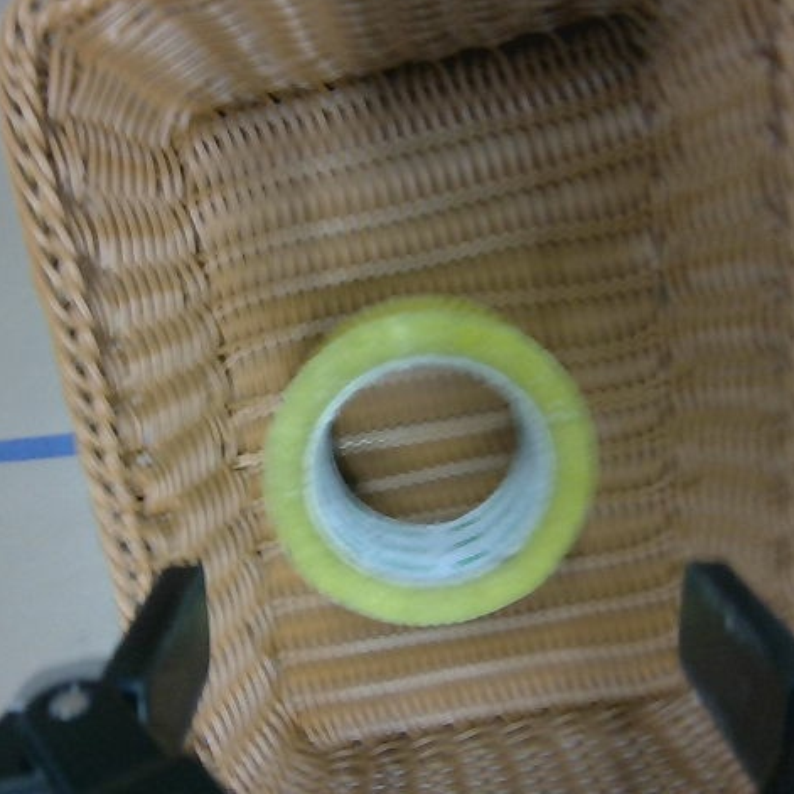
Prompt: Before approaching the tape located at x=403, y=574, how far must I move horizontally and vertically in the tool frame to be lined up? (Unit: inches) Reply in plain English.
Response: To center the tape located at x=403, y=574 on the tool axis, the gripper moves 0.3 inches left and 2.0 inches down.

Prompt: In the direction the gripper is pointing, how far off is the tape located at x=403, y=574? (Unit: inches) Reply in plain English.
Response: In the gripper's forward direction, the gap from the tips to the tape measures 4.3 inches.

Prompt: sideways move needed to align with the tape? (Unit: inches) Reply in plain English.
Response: Centering the tool tip on the tape calls for a sideways translation of 0.3 inches left.

